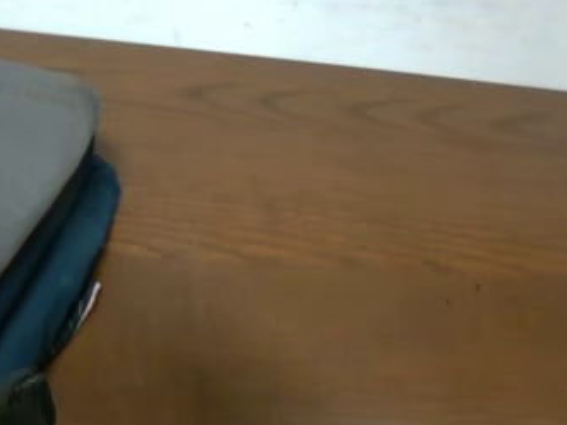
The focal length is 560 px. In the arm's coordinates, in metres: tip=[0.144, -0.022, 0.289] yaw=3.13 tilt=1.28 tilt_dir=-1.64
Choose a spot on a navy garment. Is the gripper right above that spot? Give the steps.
Navy garment: pixel (21, 317)
Spot straight below the gripper: below the picture
Offset right in the picture ≈ -0.147 m
Offset up in the picture ≈ 0.158 m
Picture right, in the arm's axes = (cos(yaw), sin(yaw)) = (cos(3.13), sin(3.13)) = (-1.000, 0.012)
Picture up, in the arm's axes = (-sin(yaw), cos(yaw)) = (-0.012, -1.000)
Move = offset right × picture right + offset up × picture up = -0.147 × (-1.000, 0.012) + 0.158 × (-0.012, -1.000) = (0.145, -0.160) m
Target = tip + move = (0.144, -0.022) + (0.145, -0.160) = (0.289, -0.182) m
Distance to move = √(0.145² + (-0.160)²) = 0.216 m
Lined up (within 0.02 m)? 0.216 ≥ 0.02, so no
